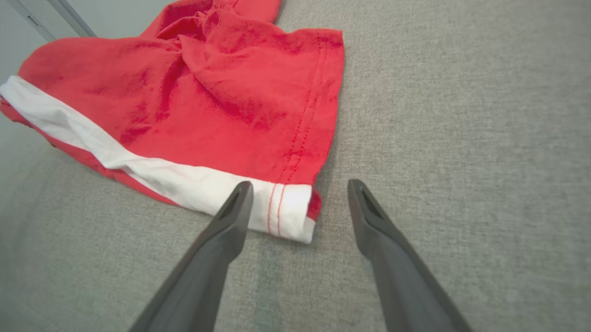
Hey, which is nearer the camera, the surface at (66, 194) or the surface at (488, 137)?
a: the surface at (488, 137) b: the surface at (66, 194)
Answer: a
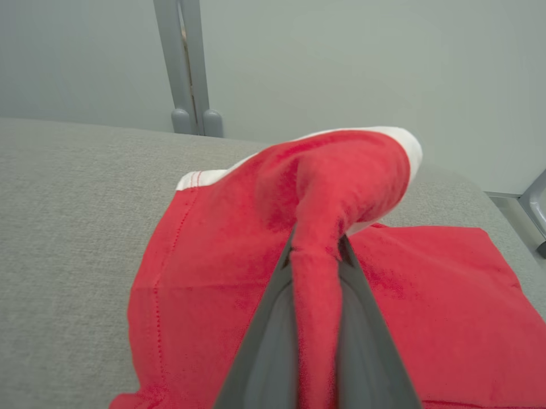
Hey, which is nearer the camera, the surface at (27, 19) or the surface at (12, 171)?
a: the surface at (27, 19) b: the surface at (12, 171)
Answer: b
